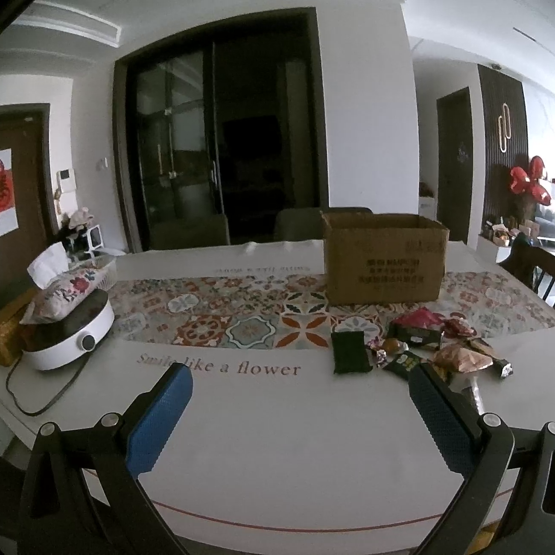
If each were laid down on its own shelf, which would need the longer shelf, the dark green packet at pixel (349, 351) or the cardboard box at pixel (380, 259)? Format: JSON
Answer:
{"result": "the cardboard box"}
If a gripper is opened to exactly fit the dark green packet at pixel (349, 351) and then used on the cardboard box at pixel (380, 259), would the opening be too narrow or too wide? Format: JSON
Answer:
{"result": "too narrow"}
